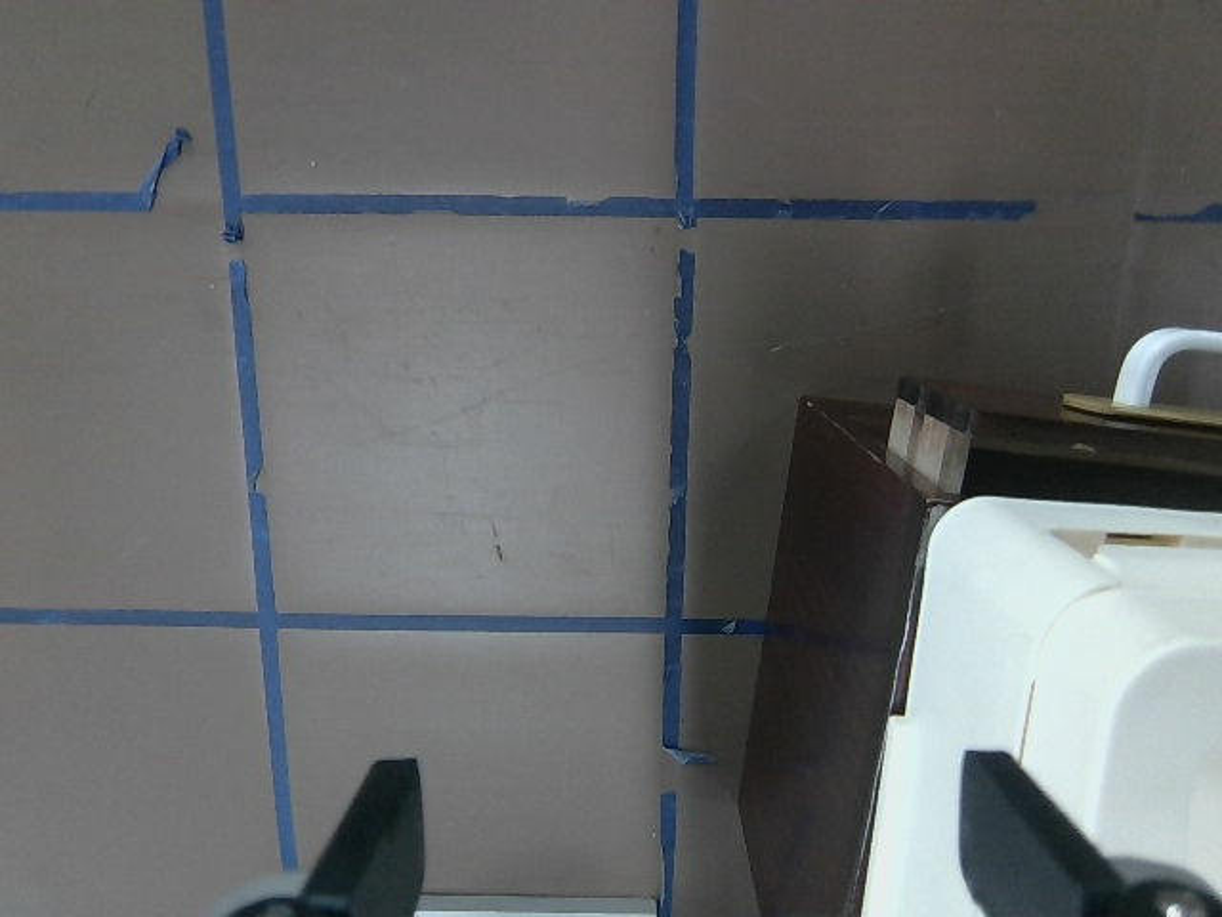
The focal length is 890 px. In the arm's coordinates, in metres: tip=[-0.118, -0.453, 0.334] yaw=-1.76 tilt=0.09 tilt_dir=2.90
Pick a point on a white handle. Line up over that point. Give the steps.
White handle: pixel (1159, 344)
Going straight down, the gripper lands at: (644, 444)
Offset right in the picture ≈ 0.206 m
Offset up in the picture ≈ 0.060 m
Picture right, in the arm's axes = (cos(yaw), sin(yaw)) = (cos(-1.76), sin(-1.76)) = (-0.188, -0.982)
Picture up, in the arm's axes = (-sin(yaw), cos(yaw)) = (0.982, -0.188)
Move = offset right · picture right + offset up · picture up = 0.206 · (-0.188, -0.982) + 0.060 · (0.982, -0.188) = (0.020, -0.214) m
New position = tip + move = (-0.118, -0.453) + (0.020, -0.214) = (-0.098, -0.667) m
Distance to move = √(0.020² + (-0.214)²) = 0.215 m
Lined up before moving (within 0.02 m)? 0.215 ≥ 0.02, so no
